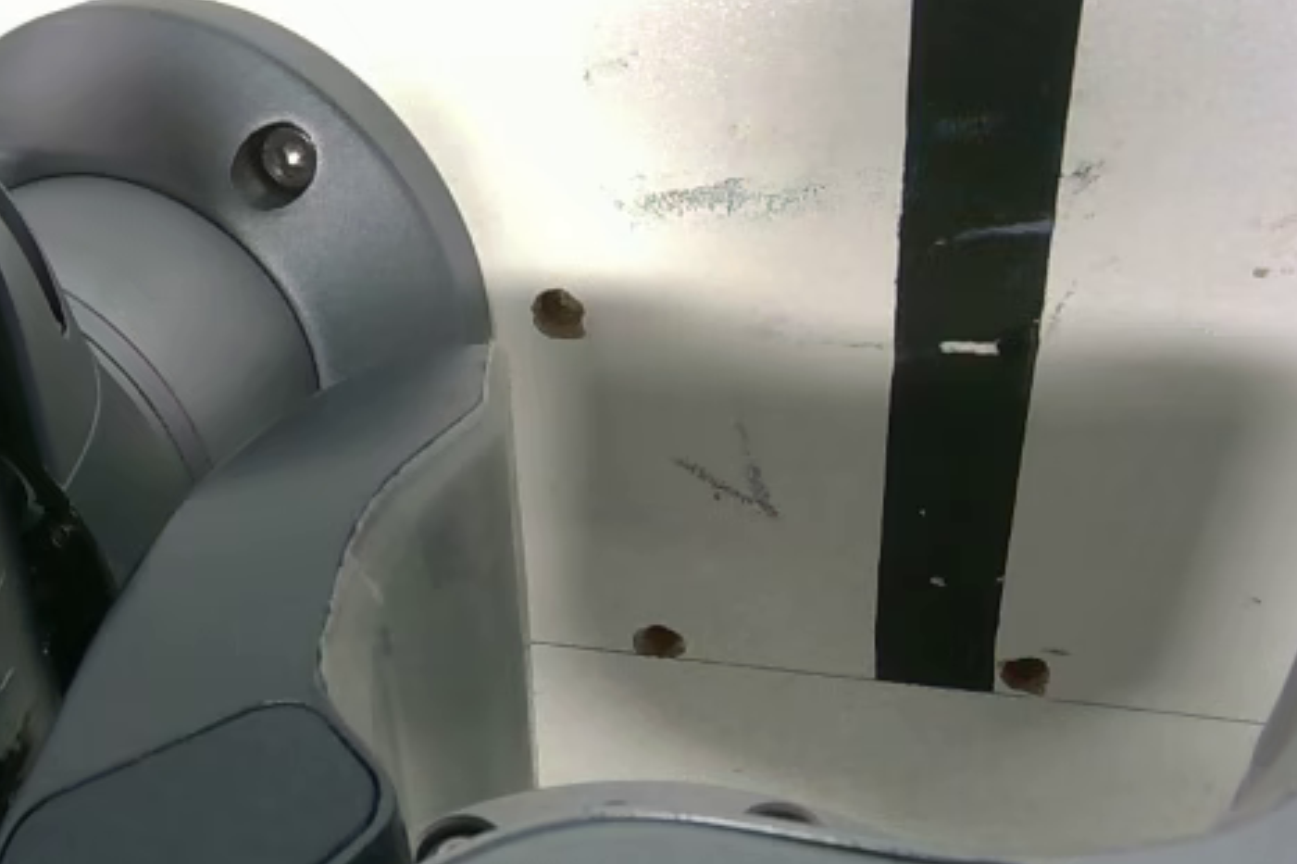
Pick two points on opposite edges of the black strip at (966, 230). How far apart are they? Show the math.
Real span ≈ 2.0 cm
Edges: (902, 223), (1048, 241)
Span in the image = √((1048 − 902)² + (241 − 223)²) = 147 px
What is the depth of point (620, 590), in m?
0.205
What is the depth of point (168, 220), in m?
0.154
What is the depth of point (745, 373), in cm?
17.3
